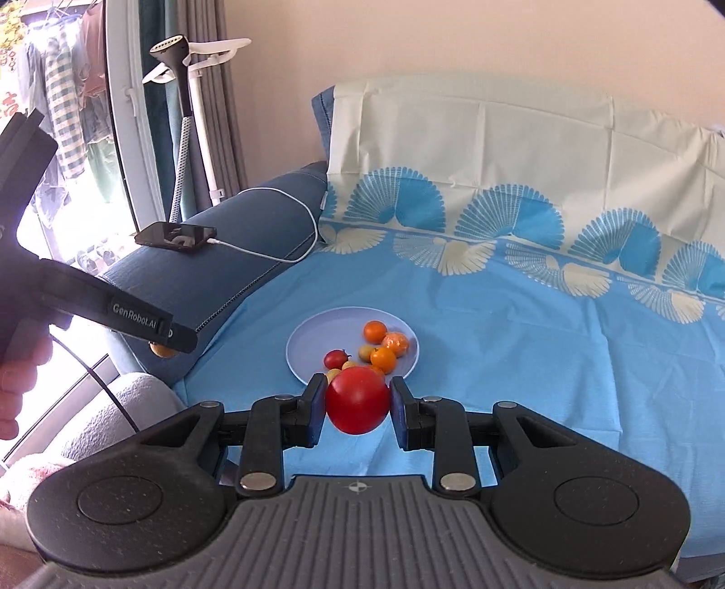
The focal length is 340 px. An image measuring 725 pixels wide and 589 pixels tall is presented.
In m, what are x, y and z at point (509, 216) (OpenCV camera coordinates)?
(0.357, -0.207, 0.734)

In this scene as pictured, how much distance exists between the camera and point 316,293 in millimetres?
670

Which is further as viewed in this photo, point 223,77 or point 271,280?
point 223,77

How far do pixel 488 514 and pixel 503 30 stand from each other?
3.230 feet

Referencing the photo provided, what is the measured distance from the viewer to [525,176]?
0.69 meters

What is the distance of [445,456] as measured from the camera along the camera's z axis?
67 mm

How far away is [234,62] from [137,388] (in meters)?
1.17

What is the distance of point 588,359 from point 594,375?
38 mm

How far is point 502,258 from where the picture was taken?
714 mm

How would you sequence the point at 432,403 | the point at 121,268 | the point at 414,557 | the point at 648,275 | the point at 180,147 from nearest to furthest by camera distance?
the point at 414,557
the point at 432,403
the point at 121,268
the point at 648,275
the point at 180,147

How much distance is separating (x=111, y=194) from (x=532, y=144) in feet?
7.70

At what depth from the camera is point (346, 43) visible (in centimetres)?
79.8

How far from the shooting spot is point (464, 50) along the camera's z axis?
678 mm

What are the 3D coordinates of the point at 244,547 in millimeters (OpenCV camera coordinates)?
(-17, 37, 39)

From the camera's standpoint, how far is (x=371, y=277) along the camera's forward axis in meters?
0.70

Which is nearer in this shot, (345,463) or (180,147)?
(345,463)

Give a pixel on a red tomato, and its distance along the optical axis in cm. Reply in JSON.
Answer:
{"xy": [358, 400], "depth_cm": 12.0}

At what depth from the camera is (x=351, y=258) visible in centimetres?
78.9
